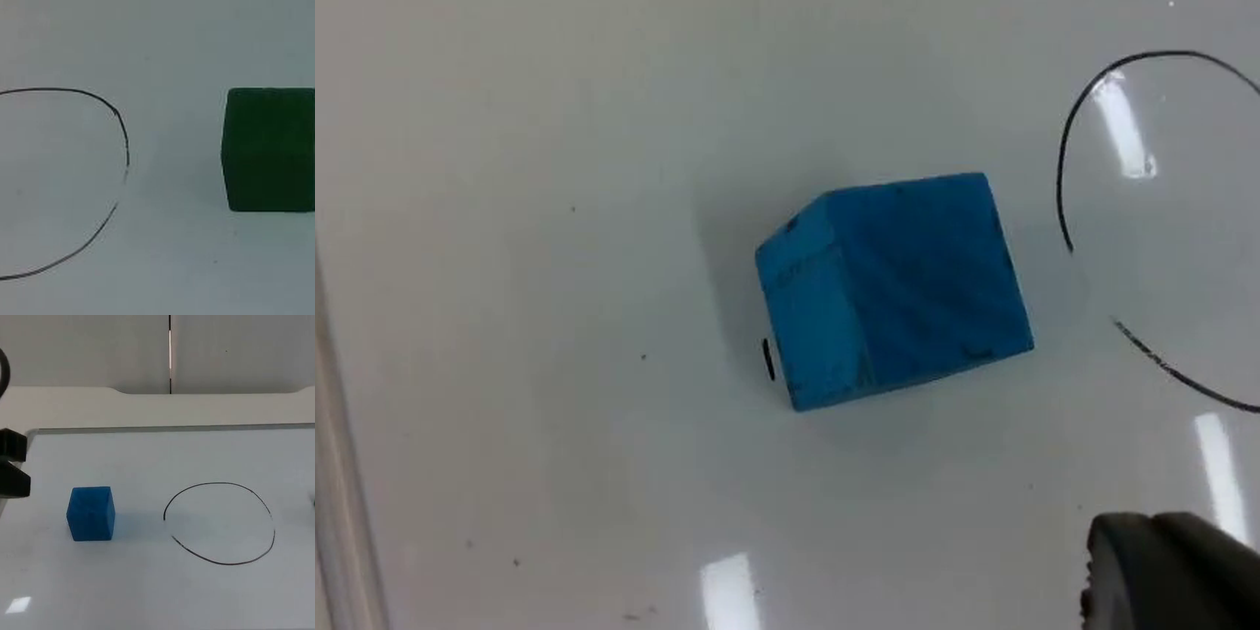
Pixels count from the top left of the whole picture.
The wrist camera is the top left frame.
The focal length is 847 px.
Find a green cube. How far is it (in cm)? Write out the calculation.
Pixel: (270, 149)
Endpoints: (270, 88), (270, 211)
Size in pixels = 211 − 88 = 123 px
Real size ≈ 6.7 cm
Depth = focal length × real size ÷ size in pixels = 847 × 6.7 ÷ 123 = 46.1 cm
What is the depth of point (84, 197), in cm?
48.7
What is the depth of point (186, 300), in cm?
43.8
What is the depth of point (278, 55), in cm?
55.0
